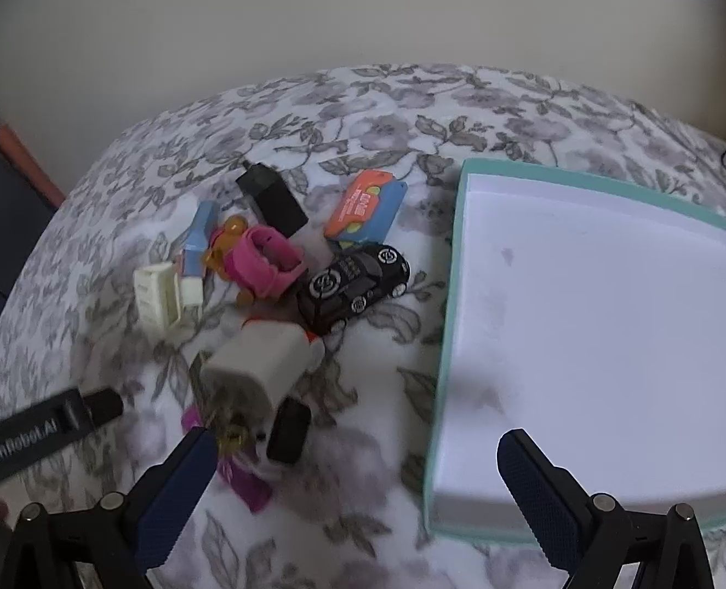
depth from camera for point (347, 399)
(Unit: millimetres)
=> 182
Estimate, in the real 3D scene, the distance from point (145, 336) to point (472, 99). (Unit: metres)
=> 0.398
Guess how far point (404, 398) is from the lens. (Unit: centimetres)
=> 17.6
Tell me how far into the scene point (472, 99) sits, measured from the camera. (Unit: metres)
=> 0.313
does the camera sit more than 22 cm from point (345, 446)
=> No
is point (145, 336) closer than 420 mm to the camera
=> Yes
